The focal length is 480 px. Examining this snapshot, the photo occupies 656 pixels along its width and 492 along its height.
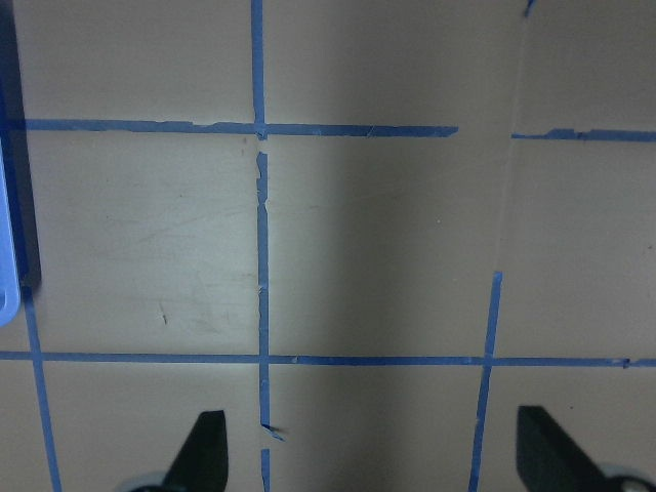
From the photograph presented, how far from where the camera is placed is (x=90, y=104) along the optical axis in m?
0.437

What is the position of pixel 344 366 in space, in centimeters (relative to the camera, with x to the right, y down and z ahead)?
(1.5, 12.8, 51.3)

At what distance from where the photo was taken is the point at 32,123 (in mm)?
441

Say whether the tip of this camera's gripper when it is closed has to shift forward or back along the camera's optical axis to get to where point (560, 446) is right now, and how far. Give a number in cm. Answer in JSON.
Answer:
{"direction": "back", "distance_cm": 4.2}

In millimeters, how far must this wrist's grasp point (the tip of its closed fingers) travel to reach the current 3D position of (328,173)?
325

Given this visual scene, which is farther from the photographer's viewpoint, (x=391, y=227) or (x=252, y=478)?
(x=252, y=478)

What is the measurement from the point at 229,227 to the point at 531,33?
13.13 inches

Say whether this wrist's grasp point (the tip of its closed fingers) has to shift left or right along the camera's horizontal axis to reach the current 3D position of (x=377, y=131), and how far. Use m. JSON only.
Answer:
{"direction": "right", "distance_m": 0.032}

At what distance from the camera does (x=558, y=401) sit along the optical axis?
1.736 feet

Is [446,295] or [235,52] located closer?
[235,52]

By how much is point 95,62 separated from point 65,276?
21.1 cm

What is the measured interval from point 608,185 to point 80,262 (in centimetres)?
53.0

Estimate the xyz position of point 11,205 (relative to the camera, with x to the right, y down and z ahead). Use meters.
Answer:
(-0.309, -0.041, 0.459)

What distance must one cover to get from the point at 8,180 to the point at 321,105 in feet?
1.009

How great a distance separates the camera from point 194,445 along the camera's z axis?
0.404 ft

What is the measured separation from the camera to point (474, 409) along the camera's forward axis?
1.737 feet

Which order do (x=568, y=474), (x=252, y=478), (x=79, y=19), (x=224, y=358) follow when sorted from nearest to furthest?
(x=568, y=474), (x=79, y=19), (x=224, y=358), (x=252, y=478)

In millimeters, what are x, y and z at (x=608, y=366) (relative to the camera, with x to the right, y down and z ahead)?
(304, 130, 520)

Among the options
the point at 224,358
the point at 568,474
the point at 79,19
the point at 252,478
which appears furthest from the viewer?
the point at 252,478

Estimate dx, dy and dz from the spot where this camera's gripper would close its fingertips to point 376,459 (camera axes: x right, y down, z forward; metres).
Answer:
(0.040, 0.185, 0.384)

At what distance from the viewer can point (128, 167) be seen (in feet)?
1.486

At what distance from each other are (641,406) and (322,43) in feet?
1.707

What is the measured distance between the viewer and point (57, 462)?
537 millimetres

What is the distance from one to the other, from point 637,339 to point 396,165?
0.327 metres

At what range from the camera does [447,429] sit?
536mm

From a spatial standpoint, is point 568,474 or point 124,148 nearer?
point 568,474

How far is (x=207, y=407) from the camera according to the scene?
52.2cm
